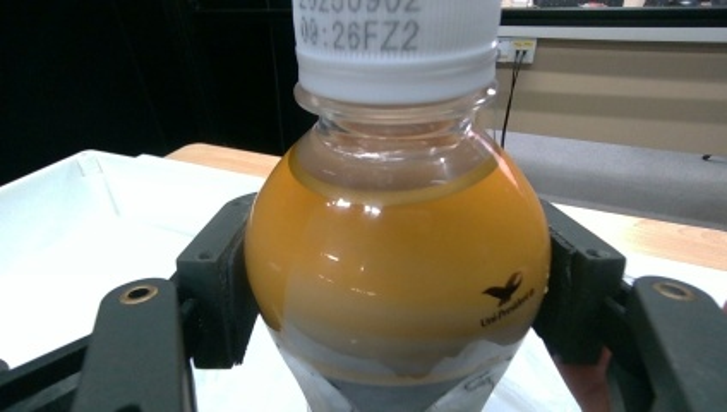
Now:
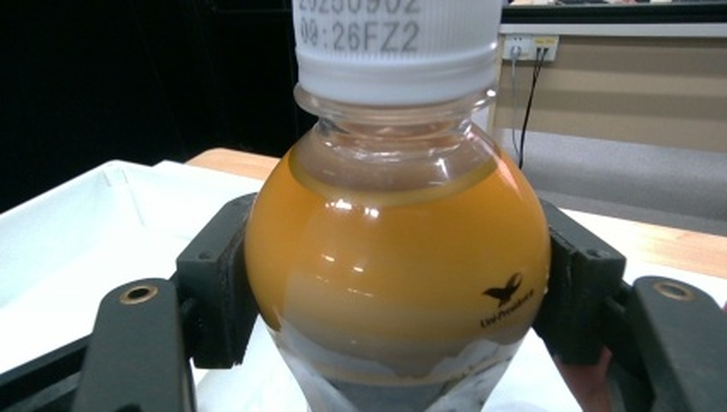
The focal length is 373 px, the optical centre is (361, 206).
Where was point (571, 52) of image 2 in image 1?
[549, 55]
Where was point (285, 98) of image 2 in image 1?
[269, 98]
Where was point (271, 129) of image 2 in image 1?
[255, 129]
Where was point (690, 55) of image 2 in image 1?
[659, 59]
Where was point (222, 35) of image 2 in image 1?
[205, 34]
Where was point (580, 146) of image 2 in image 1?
[560, 148]
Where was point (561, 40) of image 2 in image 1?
[539, 43]
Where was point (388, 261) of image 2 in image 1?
moved
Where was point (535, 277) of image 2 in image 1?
on the gripper
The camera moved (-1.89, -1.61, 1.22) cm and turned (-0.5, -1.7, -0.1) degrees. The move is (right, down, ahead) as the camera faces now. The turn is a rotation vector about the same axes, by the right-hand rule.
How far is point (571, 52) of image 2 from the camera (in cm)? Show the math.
Match in image 1: (549, 55)
Lens distortion: small
Without the rotation = (549, 55) rotated by (0.5, 1.7, 0.1) degrees = (564, 49)
Shift in x = 564 - 571 = -7 px, too small to triangulate
Depth ≈ 123.3 cm
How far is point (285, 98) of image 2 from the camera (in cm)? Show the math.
Match in image 1: (269, 98)
Lens distortion: small
Without the rotation = (269, 98) rotated by (0.5, 1.7, 0.1) degrees = (281, 95)
Shift in x = 281 - 285 = -4 px, too small to triangulate
Depth ≈ 140.1 cm
